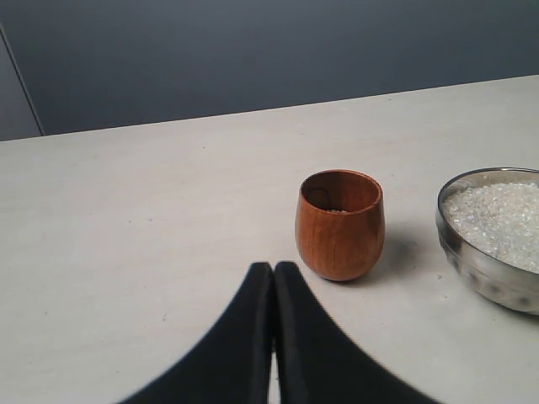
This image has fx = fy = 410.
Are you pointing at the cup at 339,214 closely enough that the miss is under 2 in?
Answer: nope
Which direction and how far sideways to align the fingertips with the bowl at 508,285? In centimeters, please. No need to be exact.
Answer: 16 to the right
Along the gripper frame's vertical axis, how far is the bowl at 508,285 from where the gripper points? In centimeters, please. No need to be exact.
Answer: 9 down
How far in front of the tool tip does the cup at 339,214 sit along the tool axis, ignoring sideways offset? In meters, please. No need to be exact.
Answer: 0.18
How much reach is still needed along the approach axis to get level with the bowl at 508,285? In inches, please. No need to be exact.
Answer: 6
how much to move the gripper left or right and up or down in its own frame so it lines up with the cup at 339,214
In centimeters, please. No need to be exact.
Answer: 5 to the right; 6 down
